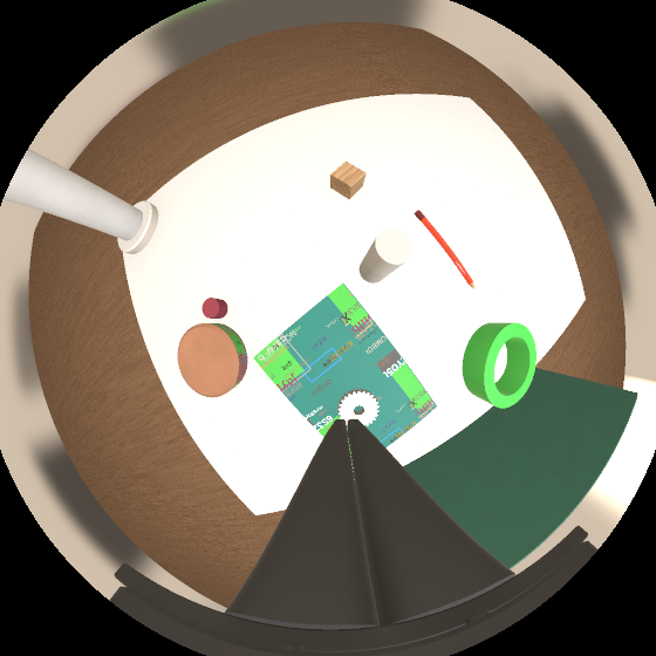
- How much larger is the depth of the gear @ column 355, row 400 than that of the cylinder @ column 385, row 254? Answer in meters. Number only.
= 0.052
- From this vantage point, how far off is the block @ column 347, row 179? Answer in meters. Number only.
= 0.209
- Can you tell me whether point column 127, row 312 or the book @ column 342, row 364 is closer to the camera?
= book @ column 342, row 364
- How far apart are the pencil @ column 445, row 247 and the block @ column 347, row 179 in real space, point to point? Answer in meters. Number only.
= 0.146
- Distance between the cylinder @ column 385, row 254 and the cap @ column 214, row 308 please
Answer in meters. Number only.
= 0.185
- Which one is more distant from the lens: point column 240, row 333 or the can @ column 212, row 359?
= point column 240, row 333
